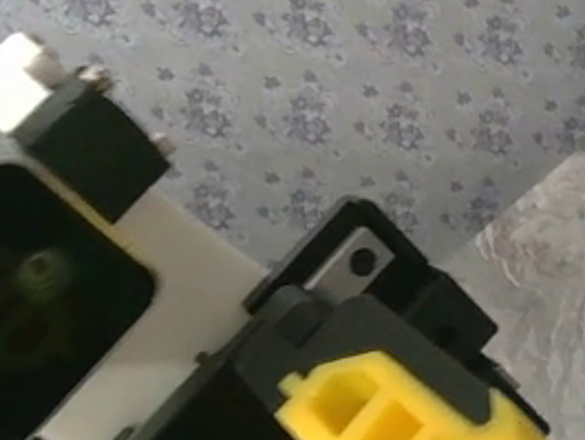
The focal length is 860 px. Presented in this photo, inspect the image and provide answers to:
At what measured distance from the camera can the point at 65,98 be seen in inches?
5.81

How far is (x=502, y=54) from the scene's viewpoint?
2.478ft

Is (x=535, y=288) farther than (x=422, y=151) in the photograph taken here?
No

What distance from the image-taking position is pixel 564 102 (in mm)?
784

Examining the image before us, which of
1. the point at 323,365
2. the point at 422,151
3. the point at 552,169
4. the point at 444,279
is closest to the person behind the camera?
the point at 323,365

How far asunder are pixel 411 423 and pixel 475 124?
0.678 metres

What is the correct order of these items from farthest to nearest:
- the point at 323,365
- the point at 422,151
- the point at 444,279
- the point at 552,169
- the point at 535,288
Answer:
1. the point at 422,151
2. the point at 552,169
3. the point at 535,288
4. the point at 444,279
5. the point at 323,365

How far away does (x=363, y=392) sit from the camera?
14.1 cm

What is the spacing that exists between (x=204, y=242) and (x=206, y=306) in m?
0.013

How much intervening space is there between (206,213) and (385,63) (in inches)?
8.12

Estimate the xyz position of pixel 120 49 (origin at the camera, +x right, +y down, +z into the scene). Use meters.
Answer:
(-0.136, -0.136, 0.710)

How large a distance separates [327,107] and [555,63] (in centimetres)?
21.3

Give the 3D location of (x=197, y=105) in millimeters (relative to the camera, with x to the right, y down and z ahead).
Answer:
(-78, -96, 739)

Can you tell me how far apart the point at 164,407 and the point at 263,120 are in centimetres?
59.4

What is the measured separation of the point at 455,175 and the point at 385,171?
2.72 inches

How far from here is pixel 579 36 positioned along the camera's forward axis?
2.485 feet

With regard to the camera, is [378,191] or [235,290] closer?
[235,290]

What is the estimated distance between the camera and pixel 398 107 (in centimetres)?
76.5

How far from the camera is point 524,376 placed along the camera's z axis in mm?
597

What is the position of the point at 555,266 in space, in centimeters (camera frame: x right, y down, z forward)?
(20.3, 3.6, 65.0)

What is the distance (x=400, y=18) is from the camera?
0.730m

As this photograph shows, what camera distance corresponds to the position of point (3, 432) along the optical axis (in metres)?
0.143
